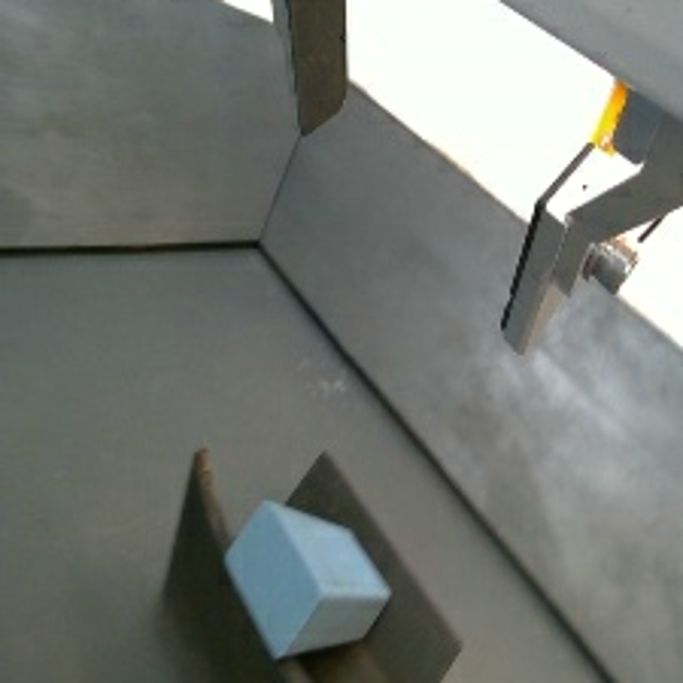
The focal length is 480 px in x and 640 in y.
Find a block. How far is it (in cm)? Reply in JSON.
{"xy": [305, 581], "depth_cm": 18.5}
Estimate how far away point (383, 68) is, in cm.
70.2
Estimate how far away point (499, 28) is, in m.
0.607
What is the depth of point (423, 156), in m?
0.547
